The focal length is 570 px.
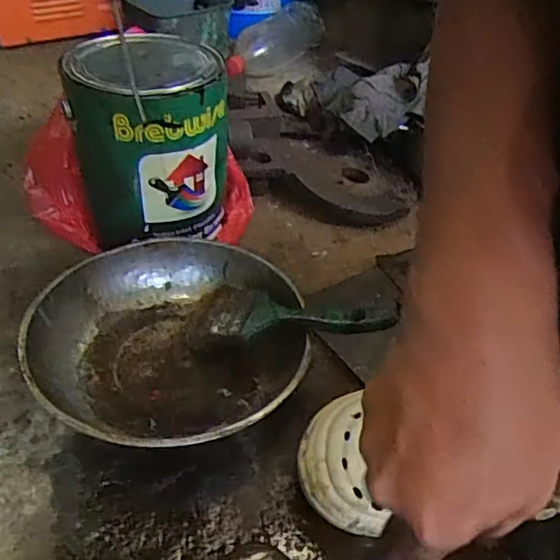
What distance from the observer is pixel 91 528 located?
1.420 feet

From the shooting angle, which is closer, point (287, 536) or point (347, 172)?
point (287, 536)

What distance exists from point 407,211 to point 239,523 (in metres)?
0.47

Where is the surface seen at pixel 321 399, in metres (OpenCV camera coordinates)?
(0.038, 0.110, 0.522)

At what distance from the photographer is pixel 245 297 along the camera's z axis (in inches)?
22.31

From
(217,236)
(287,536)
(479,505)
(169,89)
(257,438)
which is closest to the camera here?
(479,505)

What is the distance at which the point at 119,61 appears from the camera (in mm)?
591

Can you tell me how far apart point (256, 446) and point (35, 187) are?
1.491 ft

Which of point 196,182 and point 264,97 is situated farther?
point 264,97

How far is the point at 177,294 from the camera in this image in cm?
61.8

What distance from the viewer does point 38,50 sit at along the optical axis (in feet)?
4.21

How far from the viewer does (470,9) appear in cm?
27.8

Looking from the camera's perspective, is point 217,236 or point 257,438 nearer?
point 257,438

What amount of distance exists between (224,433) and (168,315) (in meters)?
0.20

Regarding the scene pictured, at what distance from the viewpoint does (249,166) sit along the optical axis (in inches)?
30.30

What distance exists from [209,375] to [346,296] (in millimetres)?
185

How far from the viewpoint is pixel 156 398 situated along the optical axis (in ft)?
1.71

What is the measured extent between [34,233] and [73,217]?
0.05 meters

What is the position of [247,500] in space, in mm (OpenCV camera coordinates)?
(-26, 176, 456)

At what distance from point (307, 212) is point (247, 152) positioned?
0.376 ft

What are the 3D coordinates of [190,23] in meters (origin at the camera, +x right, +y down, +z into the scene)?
(-0.153, -0.440, 0.977)

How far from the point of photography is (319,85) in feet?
3.30

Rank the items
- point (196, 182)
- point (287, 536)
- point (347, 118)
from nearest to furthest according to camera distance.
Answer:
point (287, 536) < point (196, 182) < point (347, 118)
